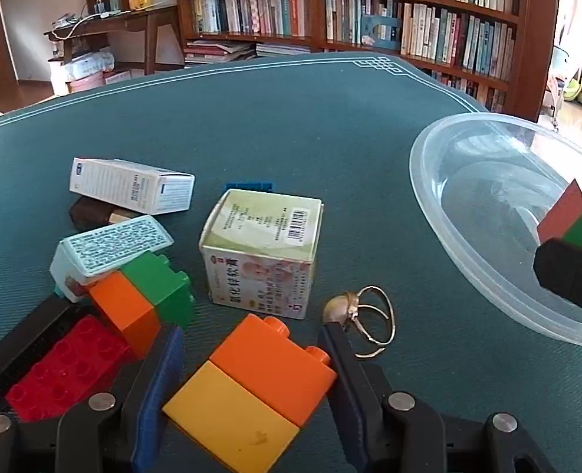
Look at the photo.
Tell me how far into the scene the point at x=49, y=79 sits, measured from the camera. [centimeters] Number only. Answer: 297.8
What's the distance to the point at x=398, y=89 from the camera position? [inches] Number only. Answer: 16.6
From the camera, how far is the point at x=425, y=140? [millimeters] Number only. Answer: 243
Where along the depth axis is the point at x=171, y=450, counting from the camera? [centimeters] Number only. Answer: 12.6
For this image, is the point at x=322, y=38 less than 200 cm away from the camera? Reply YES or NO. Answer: YES.
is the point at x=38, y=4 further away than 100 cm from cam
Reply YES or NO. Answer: YES.
